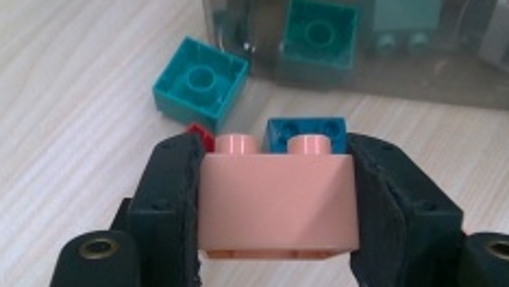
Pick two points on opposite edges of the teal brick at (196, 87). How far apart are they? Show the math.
Physical size ≈ 3.5 cm
Endpoints: (182, 120), (214, 48)
Apparent size = √((214 − 182)² + (120 − 48)²) = 79 px
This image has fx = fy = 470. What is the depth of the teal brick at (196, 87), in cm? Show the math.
Distance = focal length × physical size ÷ apparent size = 470 × 3.5 ÷ 79 = 20.8 cm
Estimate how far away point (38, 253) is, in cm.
19.8
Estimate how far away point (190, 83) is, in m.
0.210
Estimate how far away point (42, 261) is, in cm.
19.6
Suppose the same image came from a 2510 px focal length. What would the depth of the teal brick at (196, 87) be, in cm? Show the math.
Distance = focal length × physical size ÷ apparent size = 2510 × 3.5 ÷ 79 = 111.2 cm
